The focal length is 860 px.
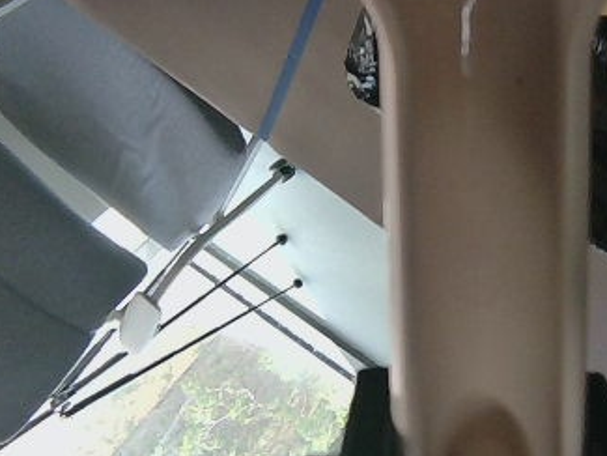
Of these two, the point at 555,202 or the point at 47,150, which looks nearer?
the point at 555,202

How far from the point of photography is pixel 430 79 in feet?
0.42

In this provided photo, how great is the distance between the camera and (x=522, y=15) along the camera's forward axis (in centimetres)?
12.5

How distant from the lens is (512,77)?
0.413ft

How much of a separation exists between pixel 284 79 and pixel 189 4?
9.2cm

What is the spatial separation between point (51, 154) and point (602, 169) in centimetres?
139.8

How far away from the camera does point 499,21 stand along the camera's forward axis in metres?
0.12

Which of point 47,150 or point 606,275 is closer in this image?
point 606,275

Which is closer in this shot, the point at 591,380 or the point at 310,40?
the point at 591,380

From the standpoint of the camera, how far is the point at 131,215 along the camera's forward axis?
5.568 ft

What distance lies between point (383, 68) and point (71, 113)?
153.8 cm

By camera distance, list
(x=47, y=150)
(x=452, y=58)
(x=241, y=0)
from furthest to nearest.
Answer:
(x=47, y=150), (x=241, y=0), (x=452, y=58)

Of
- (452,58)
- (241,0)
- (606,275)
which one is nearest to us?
(452,58)

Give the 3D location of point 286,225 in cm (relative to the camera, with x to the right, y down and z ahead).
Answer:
(-3.9, -0.7, 211.2)

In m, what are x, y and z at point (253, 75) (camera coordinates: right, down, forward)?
(-0.038, -0.116, 0.669)

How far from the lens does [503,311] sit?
0.13 metres

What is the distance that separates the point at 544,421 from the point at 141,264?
5.459 ft

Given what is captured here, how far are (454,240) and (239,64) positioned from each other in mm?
558

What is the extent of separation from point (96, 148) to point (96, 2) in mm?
926

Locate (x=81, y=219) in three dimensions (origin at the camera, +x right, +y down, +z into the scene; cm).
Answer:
(-42.4, -1.7, 173.6)

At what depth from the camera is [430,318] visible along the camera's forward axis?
0.436ft

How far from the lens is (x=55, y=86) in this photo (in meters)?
1.58

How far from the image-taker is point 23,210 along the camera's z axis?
1687 mm
